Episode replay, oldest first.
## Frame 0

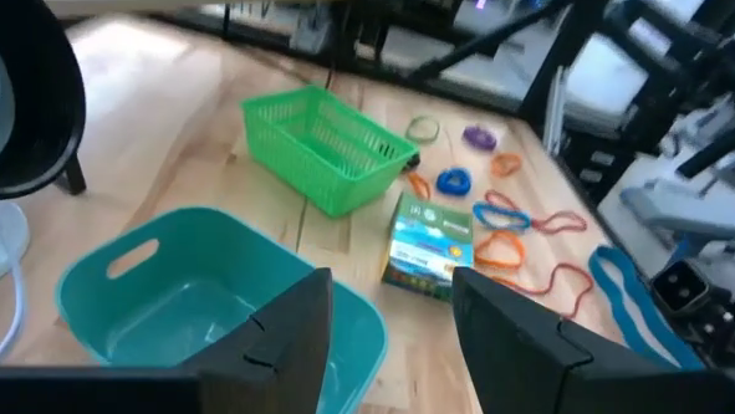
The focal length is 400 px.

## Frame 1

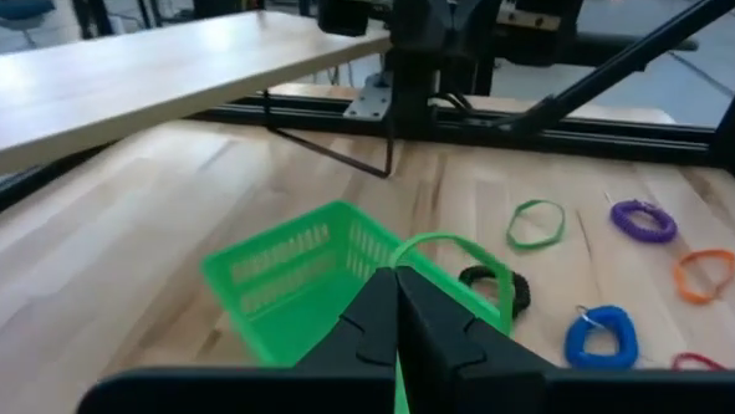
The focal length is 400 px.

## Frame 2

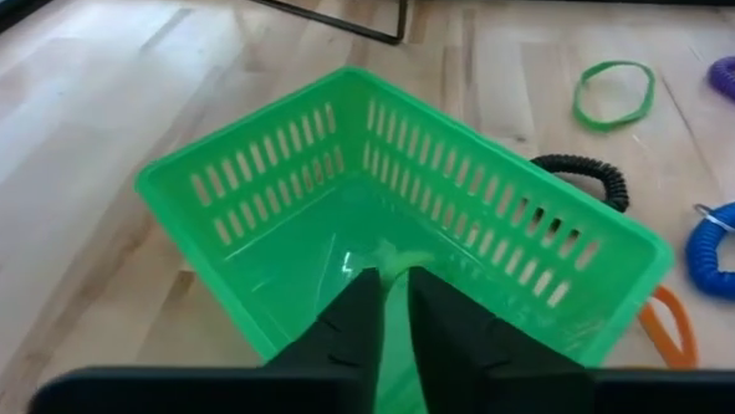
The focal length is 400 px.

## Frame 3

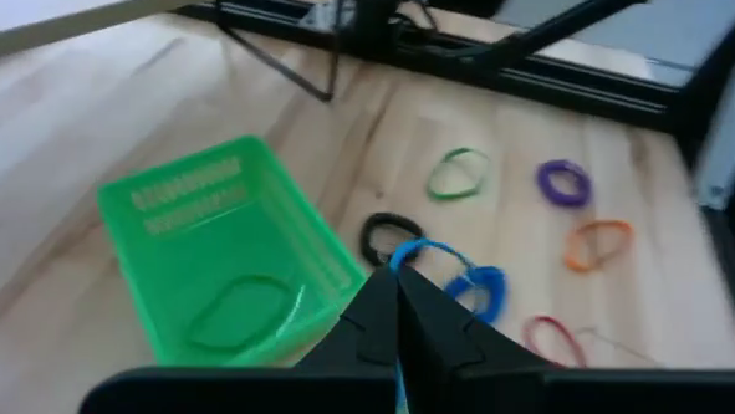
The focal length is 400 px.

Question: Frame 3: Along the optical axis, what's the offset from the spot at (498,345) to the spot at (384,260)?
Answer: 9 inches

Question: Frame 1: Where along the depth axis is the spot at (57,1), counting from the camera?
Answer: 155 inches

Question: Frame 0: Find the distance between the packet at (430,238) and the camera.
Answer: 14 inches

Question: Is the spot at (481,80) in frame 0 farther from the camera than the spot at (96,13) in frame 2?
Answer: yes

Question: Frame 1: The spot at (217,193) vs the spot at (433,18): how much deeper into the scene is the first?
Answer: 7 inches

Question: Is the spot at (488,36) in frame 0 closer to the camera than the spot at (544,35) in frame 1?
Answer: no

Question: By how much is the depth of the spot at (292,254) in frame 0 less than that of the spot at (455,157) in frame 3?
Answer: 6 inches

